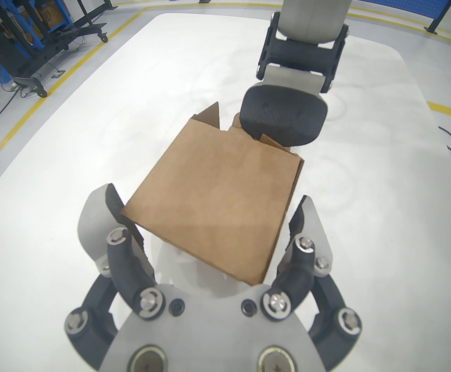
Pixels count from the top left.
Input: Of the curved black bracket at column 91, row 342 and the box at column 235, row 182, which has the smaller depth?
Output: curved black bracket
Input: open gripper how much for the box at column 235, row 182? Measure in centimeters. Just the number.
Output: 8.2
Input: Distance of the curved black bracket at column 91, row 342 relative to the box at column 235, row 182? Measure in centimeters. Just the number.
Output: 9.4
